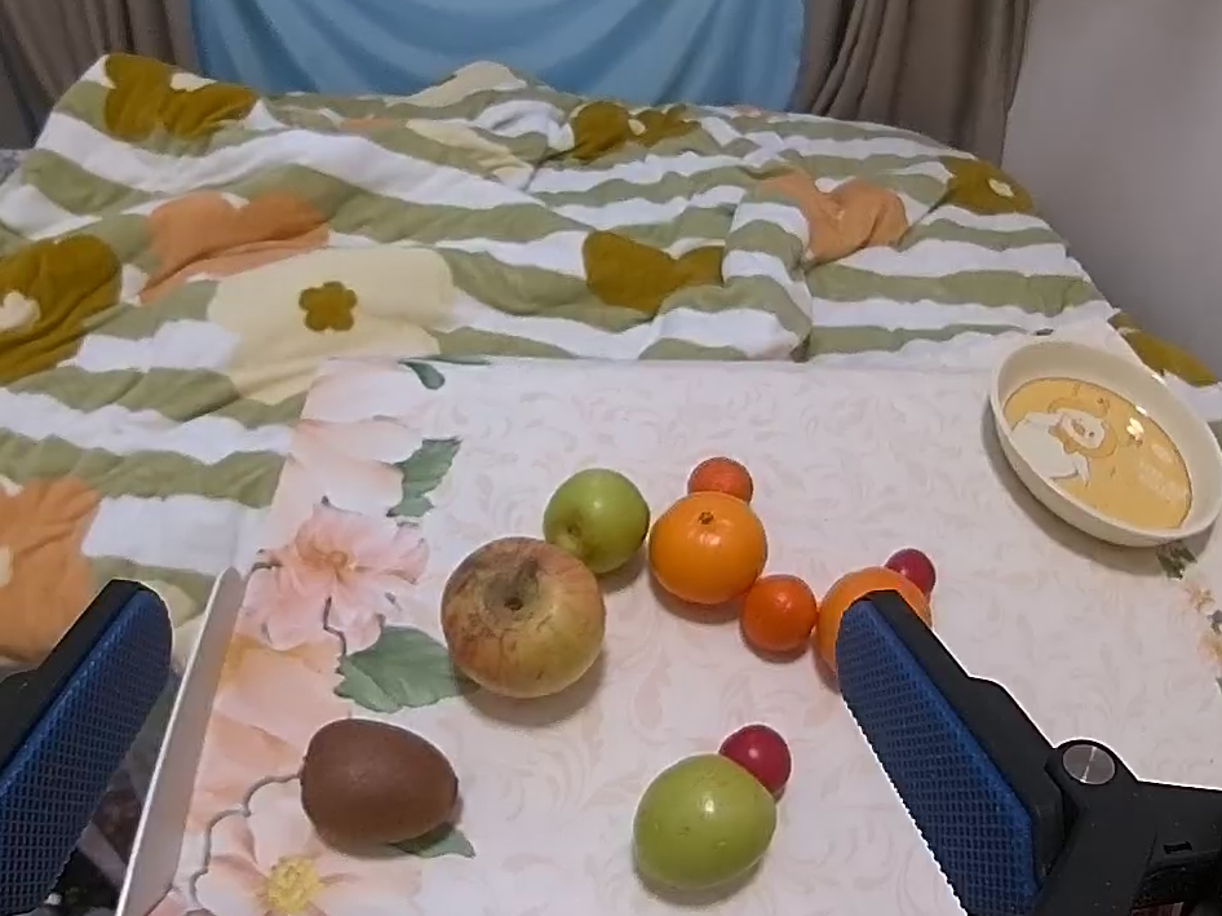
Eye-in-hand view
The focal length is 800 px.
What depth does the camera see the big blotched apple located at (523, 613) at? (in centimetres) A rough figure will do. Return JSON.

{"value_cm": 32}

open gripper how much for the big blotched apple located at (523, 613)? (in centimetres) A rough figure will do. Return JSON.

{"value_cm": 7}

